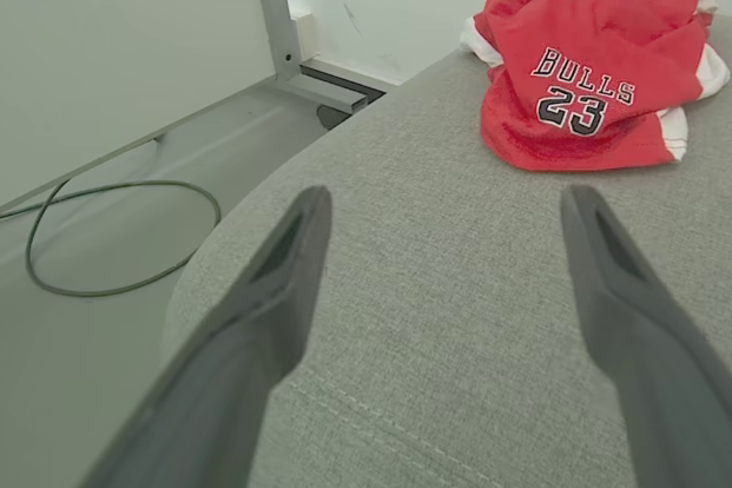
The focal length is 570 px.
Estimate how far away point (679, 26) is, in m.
0.38
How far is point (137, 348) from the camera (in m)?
0.66
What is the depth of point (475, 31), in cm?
39.1
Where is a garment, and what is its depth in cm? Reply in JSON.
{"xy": [598, 54], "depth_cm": 35.3}
